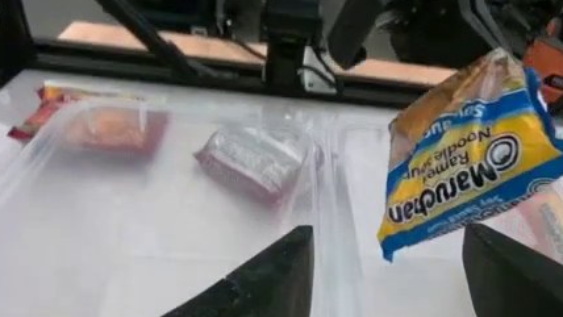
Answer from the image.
- Depth reading at the silver-red packet?
a: 46 cm b: 26 cm
- a
- Could you work out how far sideways the hand has to go to line up with the silver-red packet?
a: left: 11 cm b: right: 11 cm
- a
